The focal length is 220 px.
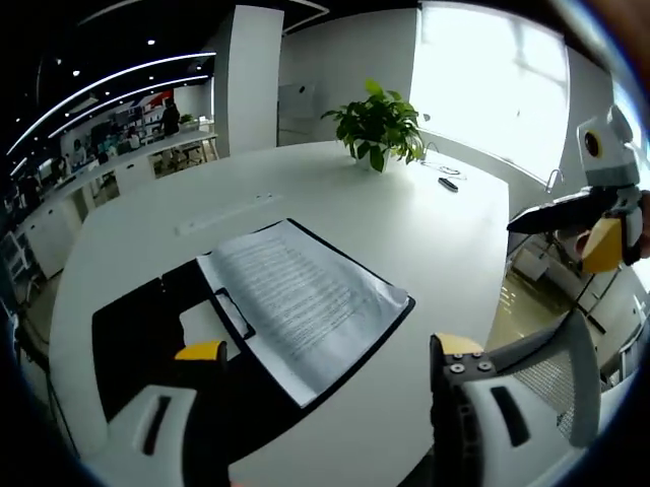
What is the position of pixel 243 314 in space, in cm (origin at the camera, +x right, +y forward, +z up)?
(-11.2, 25.6, -9.3)

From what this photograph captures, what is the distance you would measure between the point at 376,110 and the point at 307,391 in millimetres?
849

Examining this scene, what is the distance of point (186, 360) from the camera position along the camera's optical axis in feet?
0.232

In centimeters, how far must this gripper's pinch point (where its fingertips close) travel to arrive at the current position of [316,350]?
13.0

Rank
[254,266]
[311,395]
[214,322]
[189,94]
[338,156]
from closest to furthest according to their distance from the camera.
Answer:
[311,395] < [214,322] < [254,266] < [338,156] < [189,94]

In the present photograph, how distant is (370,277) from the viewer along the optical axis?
32.5 centimetres

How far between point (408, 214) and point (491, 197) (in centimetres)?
65.0

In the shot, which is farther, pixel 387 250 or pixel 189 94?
pixel 189 94

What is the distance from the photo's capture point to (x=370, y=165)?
0.794 metres

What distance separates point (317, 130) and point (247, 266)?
3.149m

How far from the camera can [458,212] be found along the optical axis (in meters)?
0.588

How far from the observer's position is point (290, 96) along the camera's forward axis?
2850mm

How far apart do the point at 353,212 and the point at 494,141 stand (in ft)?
6.791

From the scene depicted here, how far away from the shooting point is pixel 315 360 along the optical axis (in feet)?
0.708

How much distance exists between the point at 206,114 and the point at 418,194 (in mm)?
7151

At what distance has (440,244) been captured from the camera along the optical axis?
0.436m

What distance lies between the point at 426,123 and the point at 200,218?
93.23 inches

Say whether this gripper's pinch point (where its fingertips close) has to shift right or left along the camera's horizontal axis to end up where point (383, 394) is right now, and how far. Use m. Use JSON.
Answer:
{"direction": "right", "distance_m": 0.058}

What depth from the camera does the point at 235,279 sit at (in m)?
0.301

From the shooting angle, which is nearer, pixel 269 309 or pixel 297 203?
pixel 269 309

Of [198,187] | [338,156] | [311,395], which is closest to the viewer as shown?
[311,395]

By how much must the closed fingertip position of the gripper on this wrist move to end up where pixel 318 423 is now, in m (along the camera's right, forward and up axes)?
(-0.014, 0.047, -0.127)

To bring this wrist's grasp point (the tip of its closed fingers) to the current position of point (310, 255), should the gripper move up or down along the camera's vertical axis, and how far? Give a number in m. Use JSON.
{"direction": "up", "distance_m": 0.039}

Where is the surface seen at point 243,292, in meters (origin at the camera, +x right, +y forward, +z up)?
(-0.122, 0.284, -0.070)

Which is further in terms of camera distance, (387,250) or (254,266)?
(387,250)

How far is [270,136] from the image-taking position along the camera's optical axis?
2.740m

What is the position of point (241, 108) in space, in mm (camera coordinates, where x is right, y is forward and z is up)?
(-1109, 2163, 1731)
